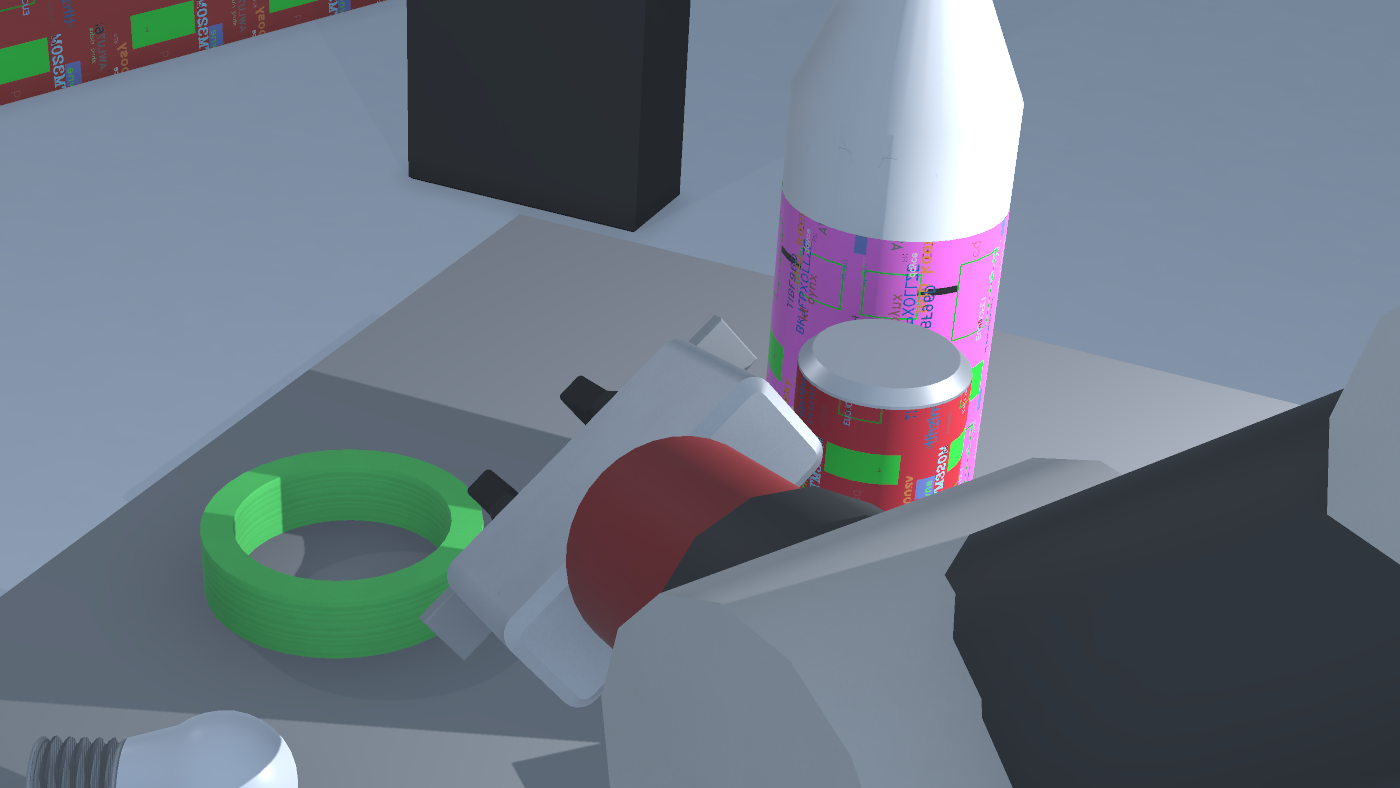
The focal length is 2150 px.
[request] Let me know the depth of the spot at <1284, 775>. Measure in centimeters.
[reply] 37.6 centimeters
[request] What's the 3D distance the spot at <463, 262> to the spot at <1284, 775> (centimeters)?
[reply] 67.0 centimeters
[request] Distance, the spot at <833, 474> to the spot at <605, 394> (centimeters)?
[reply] 7.5 centimeters
